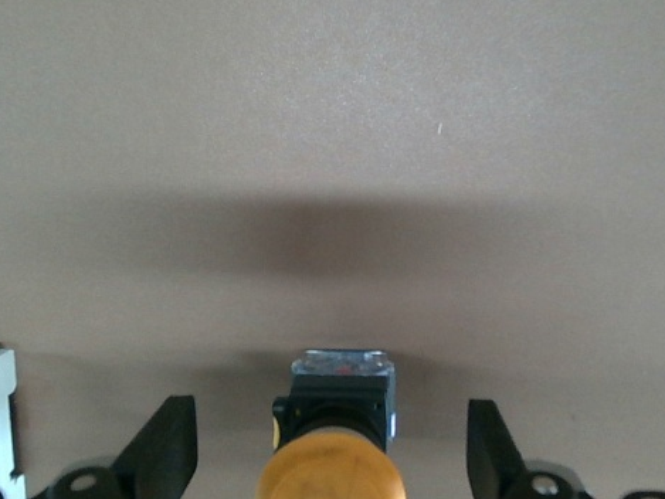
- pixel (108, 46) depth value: 0.203 metres.
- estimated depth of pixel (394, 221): 0.206 metres.
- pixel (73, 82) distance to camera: 0.206 metres.
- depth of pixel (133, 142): 0.208 metres.
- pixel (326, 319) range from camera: 0.215 metres.
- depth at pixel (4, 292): 0.221 metres.
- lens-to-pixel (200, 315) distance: 0.218 metres.
